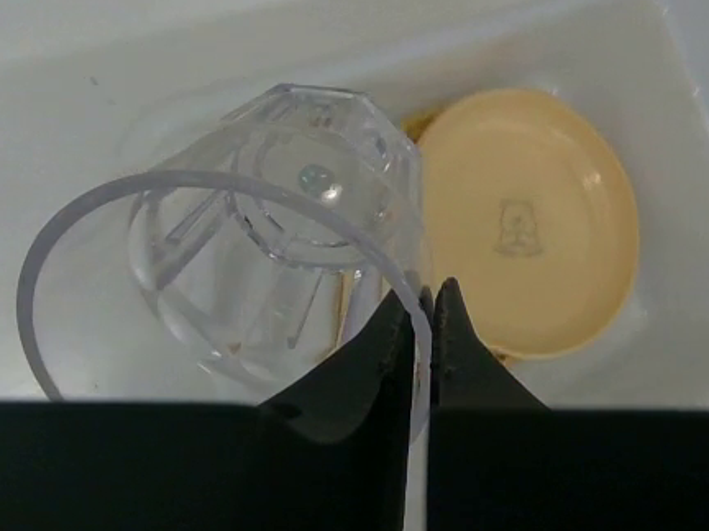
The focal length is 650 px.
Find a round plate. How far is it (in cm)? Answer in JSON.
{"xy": [530, 217], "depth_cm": 49.9}
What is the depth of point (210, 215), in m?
0.188
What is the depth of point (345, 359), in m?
0.094
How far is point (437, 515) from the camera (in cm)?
3.1
